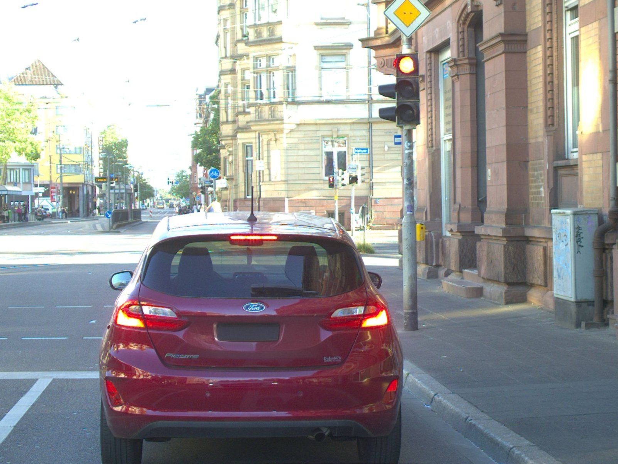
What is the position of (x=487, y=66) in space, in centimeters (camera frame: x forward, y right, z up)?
(2010, 271, 250)

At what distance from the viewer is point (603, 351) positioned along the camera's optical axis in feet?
40.3

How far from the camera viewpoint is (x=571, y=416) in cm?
897

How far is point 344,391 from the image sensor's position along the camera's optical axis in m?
6.90

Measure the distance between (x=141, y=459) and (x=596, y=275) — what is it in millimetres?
7928

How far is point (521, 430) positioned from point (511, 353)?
404 centimetres

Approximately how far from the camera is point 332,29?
214 ft

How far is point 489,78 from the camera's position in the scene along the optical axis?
66.0 ft

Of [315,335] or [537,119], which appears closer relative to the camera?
[315,335]

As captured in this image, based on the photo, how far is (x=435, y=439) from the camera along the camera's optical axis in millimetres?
8798

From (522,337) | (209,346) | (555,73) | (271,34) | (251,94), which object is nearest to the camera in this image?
(209,346)

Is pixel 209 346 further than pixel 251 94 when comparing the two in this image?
No

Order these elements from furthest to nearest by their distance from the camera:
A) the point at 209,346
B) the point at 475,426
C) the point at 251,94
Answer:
the point at 251,94 > the point at 475,426 > the point at 209,346

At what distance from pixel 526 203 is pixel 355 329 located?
35.2 ft

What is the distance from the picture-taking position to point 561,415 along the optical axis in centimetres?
903

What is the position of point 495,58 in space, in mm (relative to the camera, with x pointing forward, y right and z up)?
(18377, 2599, 2385)

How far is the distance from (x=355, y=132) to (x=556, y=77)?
1932 inches

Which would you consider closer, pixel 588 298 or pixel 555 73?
pixel 588 298

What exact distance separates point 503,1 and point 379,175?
47.7 metres

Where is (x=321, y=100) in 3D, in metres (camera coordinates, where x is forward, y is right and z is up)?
(65.47, 0.62, 6.44)

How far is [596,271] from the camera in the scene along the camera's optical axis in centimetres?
1412

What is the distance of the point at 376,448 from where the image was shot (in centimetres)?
712

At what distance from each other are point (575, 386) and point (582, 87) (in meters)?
6.86
